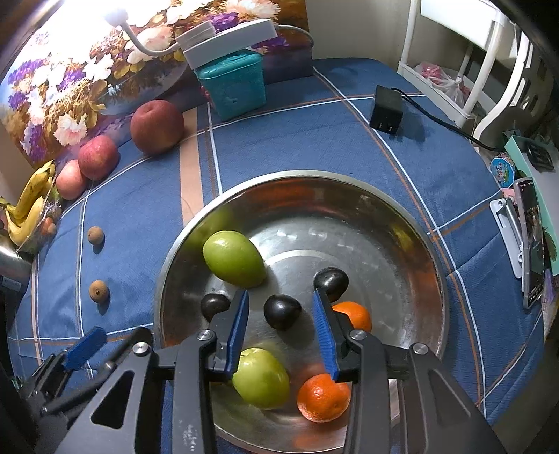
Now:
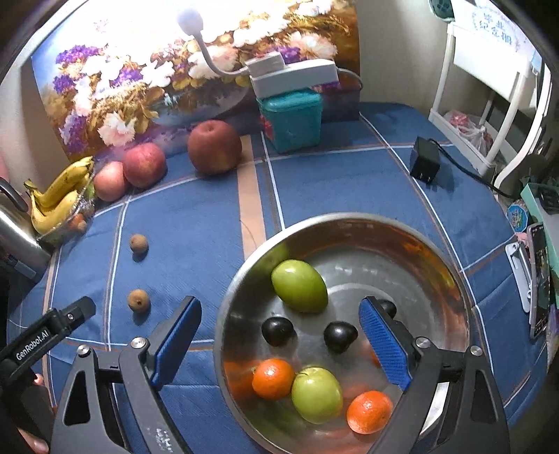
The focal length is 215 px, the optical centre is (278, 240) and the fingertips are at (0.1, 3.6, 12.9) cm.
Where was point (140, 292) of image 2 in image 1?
[97, 283]
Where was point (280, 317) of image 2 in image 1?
[216, 294]
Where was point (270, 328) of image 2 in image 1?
[207, 306]
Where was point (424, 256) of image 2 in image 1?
[384, 216]
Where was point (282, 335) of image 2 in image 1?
[217, 313]
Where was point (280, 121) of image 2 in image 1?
[217, 87]
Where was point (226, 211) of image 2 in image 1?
[169, 188]
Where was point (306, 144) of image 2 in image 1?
[250, 106]
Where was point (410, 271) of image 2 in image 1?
[368, 232]
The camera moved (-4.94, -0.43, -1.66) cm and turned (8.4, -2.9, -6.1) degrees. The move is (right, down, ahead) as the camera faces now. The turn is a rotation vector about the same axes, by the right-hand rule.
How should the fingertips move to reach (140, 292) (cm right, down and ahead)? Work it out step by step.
Same point in image 1: (97, 283)
Lens distortion: too large to triangulate
Depth ≈ 19.5 cm
Right of the camera ≈ -15.2 cm
Down from the camera ≈ 5.8 cm
Offset = (right, down, depth) - fingertips = (-15.2, 5.8, 19.5) - (0.1, 3.6, 12.9) = (-15.3, 2.2, 6.6) cm
Is that point where the fingertips would close? no
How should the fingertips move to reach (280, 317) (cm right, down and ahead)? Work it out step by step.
Same point in image 1: (216, 294)
Lens distortion: small
Without the rotation = (216, 294) rotated by (-8.4, 2.9, 6.1) degrees = (218, 321)
Shift in x = 218 - 280 = -62 px
Pixels from centre = 218 - 278 = -60 px
Depth = (focal length · move right - pixels from centre · move ahead) / shift = (215 · (-4.94) - (-60) · (-1.66)) / (-62) = (-1062.1 - 99.6) / (-62) = -1161.7 / (-62) = 18.7 cm
Right of the camera ≈ 0.2 cm
Down from the camera ≈ 7.1 cm
Offset = (right, down, depth) - fingertips = (0.2, 7.1, 18.7) - (0.1, 3.6, 12.9) = (0.1, 3.5, 5.8) cm
Is that point where the fingertips would close? no
